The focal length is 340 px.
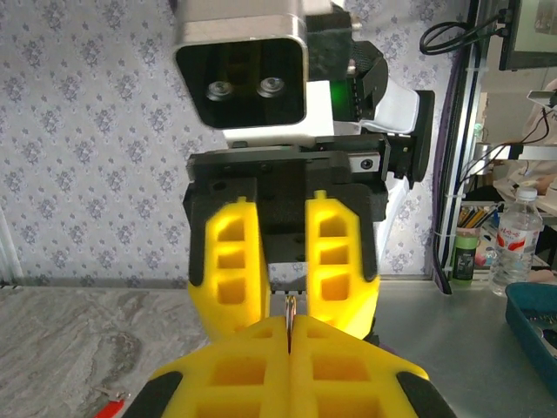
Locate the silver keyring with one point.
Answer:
[290, 313]

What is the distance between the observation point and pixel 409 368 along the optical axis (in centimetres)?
6.4

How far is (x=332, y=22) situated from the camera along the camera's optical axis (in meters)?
0.104

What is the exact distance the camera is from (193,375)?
2.49 inches

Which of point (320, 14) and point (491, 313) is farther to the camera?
point (491, 313)

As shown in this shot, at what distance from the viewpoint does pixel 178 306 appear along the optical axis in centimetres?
69.4

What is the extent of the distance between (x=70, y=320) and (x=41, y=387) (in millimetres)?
163

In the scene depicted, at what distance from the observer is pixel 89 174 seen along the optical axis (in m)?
0.748

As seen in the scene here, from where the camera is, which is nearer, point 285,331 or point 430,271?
point 285,331

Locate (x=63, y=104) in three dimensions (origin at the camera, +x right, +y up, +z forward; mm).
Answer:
(-451, 217, 696)

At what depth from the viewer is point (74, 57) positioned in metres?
0.664

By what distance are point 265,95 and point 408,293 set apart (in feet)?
2.299

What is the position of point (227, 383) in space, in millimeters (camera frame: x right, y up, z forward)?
(-12, -37, 73)

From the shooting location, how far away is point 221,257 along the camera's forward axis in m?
0.130

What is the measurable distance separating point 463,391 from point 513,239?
12.58 inches

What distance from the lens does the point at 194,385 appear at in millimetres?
60

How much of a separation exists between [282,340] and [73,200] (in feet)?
2.767

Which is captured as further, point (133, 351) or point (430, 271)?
point (430, 271)
